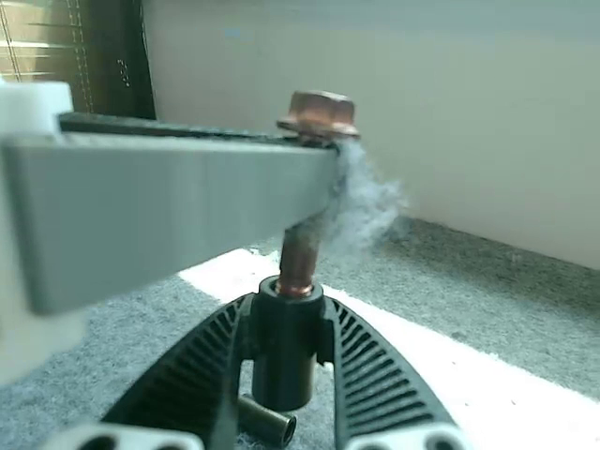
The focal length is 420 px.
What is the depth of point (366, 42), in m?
0.468
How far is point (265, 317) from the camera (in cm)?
12.0
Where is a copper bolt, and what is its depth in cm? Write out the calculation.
Location: (322, 114)
Endpoints: (317, 137), (322, 91)
Size in the image = √((322 - 317)² + (137 - 91)²) = 46 px
True size ≈ 1.1 cm
Distance from the camera = focal length × true size / size in the image = 420 × 1.1 / 46 = 10.0 cm
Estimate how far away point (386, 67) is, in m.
0.464
